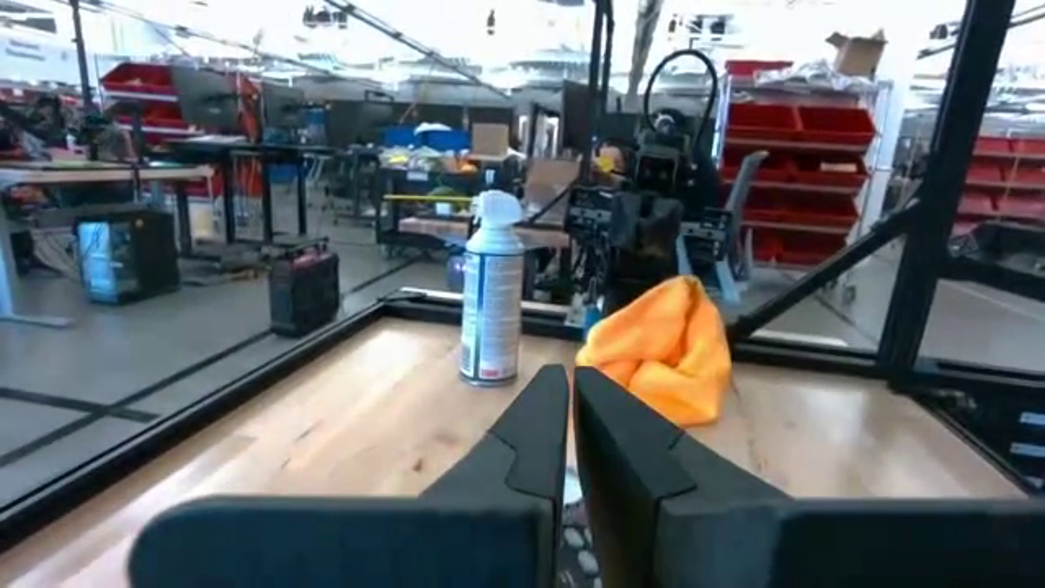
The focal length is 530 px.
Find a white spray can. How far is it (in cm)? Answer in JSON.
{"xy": [489, 286], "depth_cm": 59.3}
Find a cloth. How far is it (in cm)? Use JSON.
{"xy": [663, 350], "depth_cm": 59.6}
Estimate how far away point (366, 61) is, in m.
5.181
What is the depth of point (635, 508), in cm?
6.8
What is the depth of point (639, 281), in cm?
73.6
